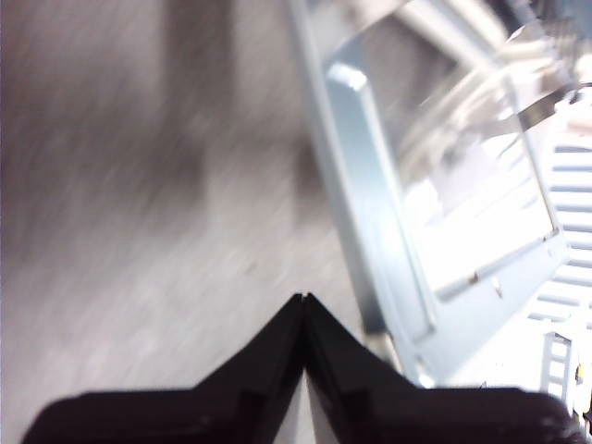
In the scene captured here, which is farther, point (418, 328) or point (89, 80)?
point (418, 328)

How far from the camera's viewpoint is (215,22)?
6.51 inches

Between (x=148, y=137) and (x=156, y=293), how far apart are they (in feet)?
0.19

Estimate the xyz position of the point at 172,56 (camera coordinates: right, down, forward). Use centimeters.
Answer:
(-4.7, -6.0, 15.3)

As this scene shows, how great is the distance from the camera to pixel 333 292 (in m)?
0.26

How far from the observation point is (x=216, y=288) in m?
0.18

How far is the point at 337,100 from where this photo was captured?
0.628 ft

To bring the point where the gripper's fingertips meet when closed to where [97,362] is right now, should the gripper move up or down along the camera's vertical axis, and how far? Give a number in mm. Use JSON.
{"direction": "down", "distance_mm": 18}

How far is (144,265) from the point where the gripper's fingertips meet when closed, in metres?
0.07

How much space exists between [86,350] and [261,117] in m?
0.12

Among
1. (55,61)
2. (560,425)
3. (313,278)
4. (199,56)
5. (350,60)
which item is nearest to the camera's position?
(560,425)

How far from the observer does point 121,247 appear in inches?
5.75

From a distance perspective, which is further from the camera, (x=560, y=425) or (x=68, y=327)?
(x=68, y=327)

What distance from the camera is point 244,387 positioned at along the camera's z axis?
7.9 cm

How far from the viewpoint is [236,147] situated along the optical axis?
18.2cm

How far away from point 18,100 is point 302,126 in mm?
127

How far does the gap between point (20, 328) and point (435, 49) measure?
0.32m

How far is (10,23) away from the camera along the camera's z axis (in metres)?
0.11

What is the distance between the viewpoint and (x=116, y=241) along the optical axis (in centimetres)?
14.4

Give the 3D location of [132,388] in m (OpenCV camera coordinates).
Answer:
(-0.063, 0.061, 0.155)

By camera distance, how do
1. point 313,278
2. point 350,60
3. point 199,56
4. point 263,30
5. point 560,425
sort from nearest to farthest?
point 560,425 < point 199,56 < point 263,30 < point 350,60 < point 313,278

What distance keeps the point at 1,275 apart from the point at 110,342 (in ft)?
0.14

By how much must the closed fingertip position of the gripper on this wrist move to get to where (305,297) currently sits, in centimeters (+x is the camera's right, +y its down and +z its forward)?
(0.0, -0.7, 0.3)

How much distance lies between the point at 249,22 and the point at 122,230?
102 millimetres

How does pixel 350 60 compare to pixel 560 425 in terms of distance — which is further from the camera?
pixel 350 60

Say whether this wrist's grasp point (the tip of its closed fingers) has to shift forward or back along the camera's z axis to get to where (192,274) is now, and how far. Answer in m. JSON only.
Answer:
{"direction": "forward", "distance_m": 0.048}

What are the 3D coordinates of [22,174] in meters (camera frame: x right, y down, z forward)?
(-0.080, -0.014, 0.120)
